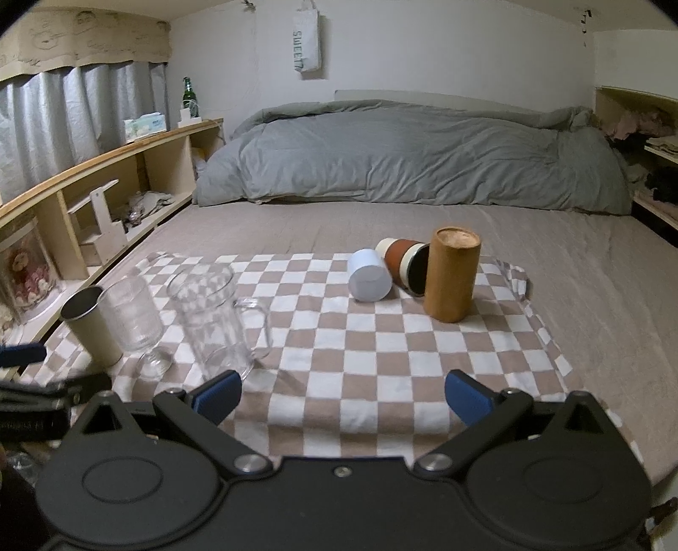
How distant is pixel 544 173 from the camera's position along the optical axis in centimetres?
101.2

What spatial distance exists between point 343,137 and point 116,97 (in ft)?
3.378

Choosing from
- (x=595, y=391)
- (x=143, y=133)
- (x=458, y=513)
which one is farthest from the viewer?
(x=143, y=133)

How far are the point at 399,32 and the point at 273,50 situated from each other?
1.907 ft

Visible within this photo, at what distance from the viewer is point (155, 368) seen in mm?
366

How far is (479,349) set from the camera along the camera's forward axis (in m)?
0.383

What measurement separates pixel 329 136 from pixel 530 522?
1242 millimetres

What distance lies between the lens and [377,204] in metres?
1.086

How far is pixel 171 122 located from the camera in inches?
50.81

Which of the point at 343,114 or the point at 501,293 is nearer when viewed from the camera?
the point at 501,293

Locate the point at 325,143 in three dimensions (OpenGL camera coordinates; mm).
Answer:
(-76, 562, -1079)

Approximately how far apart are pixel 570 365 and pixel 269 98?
1515 mm

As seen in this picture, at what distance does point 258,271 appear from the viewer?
56.4 cm

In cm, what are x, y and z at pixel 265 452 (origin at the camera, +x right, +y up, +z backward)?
(-8.9, -17.5, -31.0)

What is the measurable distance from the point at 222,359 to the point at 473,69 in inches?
61.01

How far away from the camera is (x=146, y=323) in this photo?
1.059 ft

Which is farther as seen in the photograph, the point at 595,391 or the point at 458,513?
the point at 595,391

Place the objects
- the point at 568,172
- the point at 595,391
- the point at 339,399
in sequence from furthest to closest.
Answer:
the point at 568,172
the point at 595,391
the point at 339,399

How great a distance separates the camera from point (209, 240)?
849mm

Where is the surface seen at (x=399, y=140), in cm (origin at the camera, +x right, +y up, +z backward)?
(20.4, 58.6, -108.5)

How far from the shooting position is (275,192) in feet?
3.508

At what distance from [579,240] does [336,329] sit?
0.886 meters

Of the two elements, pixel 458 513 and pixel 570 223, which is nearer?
pixel 458 513
